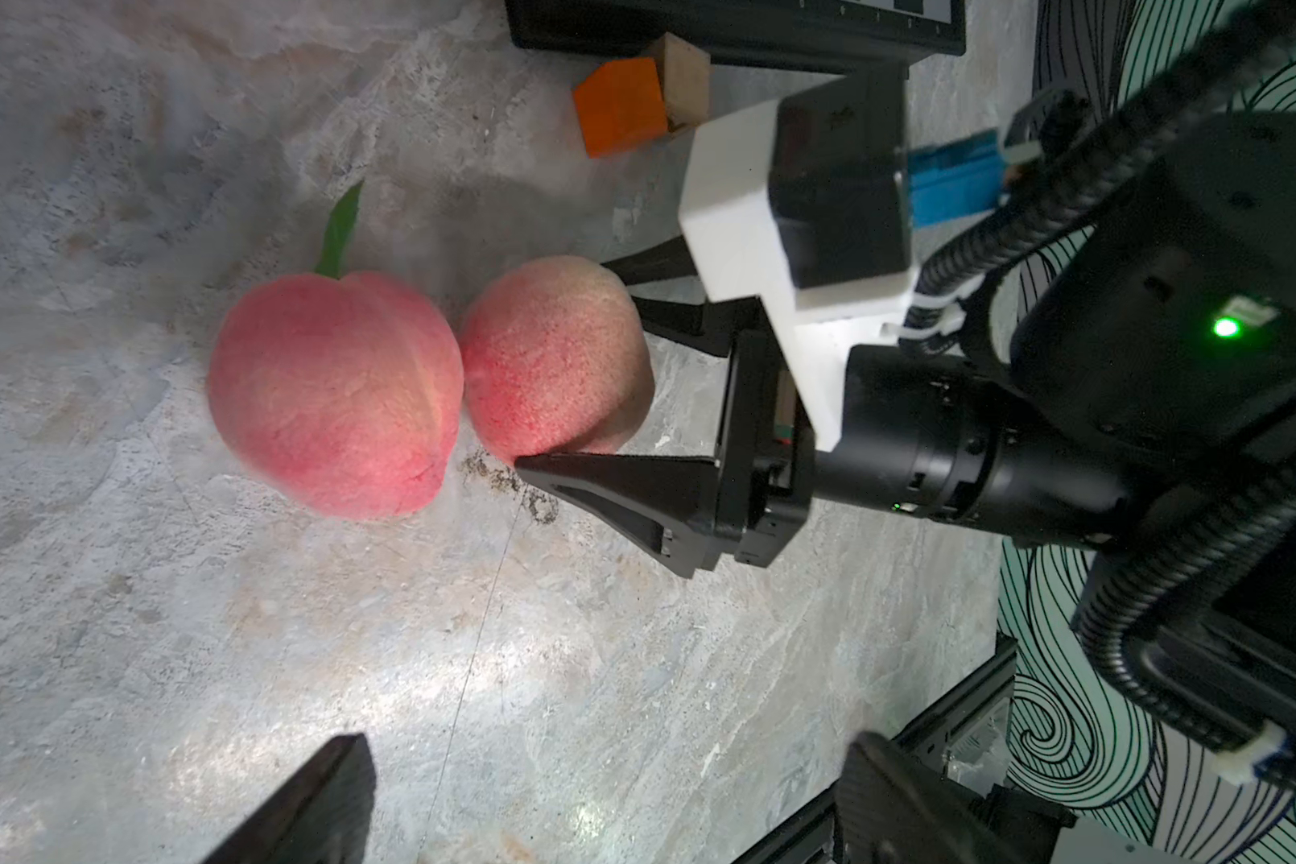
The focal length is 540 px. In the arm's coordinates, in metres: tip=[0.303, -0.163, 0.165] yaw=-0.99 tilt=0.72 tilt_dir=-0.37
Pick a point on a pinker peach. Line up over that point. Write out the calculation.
Pinker peach: pixel (336, 394)
Where the gripper would land: (377, 556)
Offset right in the picture ≈ -0.024 m
Offset up in the picture ≈ 0.061 m
Picture right, in the arm's axes = (cos(yaw), sin(yaw)) = (cos(-0.99), sin(-0.99)) = (0.549, -0.836)
Picture up, in the arm's axes = (-sin(yaw), cos(yaw)) = (0.836, 0.549)
Move = offset right * picture right + offset up * picture up = -0.024 * (0.549, -0.836) + 0.061 * (0.836, 0.549) = (0.038, 0.054) m
New position = tip + move = (0.303, -0.163) + (0.038, 0.054) = (0.341, -0.109) m
Length of the move = sqrt(0.038^2 + 0.054^2) = 0.066 m
Lined up before the move (within 0.02 m)? 0.066 >= 0.02, so no
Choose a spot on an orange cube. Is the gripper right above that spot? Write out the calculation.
Orange cube: pixel (621, 114)
Where the gripper would land: (377, 556)
Offset right in the picture ≈ 0.104 m
Offset up in the picture ≈ 0.183 m
Picture right, in the arm's axes = (cos(yaw), sin(yaw)) = (cos(-0.99), sin(-0.99)) = (0.549, -0.836)
Picture up, in the arm's axes = (-sin(yaw), cos(yaw)) = (0.836, 0.549)
Move = offset right * picture right + offset up * picture up = 0.104 * (0.549, -0.836) + 0.183 * (0.836, 0.549) = (0.210, 0.014) m
New position = tip + move = (0.303, -0.163) + (0.210, 0.014) = (0.513, -0.149) m
Length of the move = sqrt(0.210^2 + 0.014^2) = 0.210 m
Lined up (within 0.02 m)? 0.210 >= 0.02, so no
